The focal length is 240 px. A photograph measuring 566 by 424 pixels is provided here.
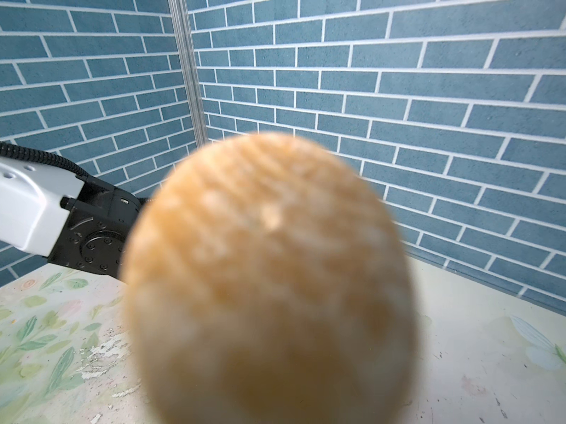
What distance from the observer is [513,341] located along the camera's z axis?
41.0 cm

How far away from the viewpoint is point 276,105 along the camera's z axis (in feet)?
2.125

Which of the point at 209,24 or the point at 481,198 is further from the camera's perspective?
the point at 209,24

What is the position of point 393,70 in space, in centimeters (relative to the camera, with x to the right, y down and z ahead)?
(20.6, -24.9, 47.9)

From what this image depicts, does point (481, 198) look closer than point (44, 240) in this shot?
No

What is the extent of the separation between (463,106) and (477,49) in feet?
0.256

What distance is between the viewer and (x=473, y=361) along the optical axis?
0.382 m

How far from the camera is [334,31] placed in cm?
50.5

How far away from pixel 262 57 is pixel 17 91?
1.767 ft

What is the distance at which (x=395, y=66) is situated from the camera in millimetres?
474

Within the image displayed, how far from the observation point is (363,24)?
474mm

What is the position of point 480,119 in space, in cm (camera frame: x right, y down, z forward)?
(33.3, -14.6, 43.9)

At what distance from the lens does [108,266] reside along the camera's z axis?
0.212 meters

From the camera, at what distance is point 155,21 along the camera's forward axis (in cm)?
64.8

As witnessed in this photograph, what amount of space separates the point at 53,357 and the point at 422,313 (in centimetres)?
63.8

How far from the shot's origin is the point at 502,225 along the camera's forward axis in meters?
0.480

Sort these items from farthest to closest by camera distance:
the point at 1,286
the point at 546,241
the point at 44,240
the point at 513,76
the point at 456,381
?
the point at 1,286 → the point at 546,241 → the point at 513,76 → the point at 456,381 → the point at 44,240

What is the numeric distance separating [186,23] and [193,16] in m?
0.031

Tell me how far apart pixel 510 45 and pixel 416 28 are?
13.3 centimetres

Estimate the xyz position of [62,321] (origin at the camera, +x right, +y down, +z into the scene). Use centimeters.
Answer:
(-41.8, 19.3, 41.1)

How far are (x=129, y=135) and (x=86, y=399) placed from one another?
60.2 cm

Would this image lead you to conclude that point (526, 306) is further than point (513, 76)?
Yes

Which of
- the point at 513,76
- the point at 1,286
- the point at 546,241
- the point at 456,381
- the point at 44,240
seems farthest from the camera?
the point at 1,286
